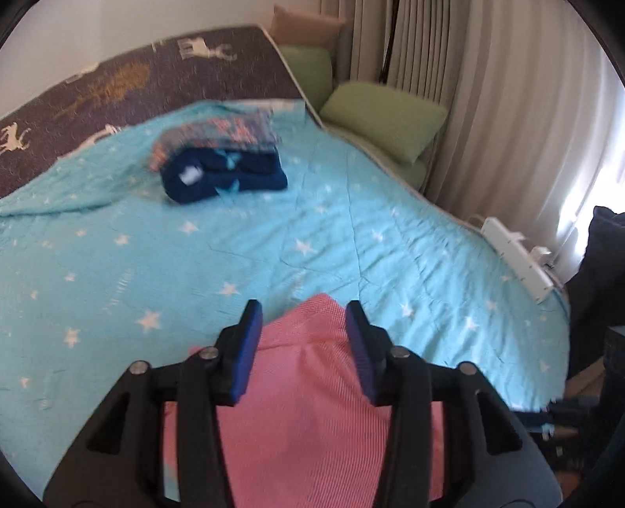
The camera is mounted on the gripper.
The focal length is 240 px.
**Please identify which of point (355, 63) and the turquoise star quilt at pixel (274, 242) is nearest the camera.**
the turquoise star quilt at pixel (274, 242)

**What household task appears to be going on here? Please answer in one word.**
Folding

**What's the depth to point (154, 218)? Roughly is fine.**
approximately 29 cm

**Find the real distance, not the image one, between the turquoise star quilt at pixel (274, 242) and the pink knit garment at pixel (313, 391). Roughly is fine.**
approximately 18 cm

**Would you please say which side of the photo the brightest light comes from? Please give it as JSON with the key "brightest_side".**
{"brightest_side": "right"}

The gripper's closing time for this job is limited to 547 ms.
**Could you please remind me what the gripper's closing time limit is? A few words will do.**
547 ms

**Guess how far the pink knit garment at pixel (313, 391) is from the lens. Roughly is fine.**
approximately 14 cm

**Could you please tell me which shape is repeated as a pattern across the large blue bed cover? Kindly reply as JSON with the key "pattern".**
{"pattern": "stars"}

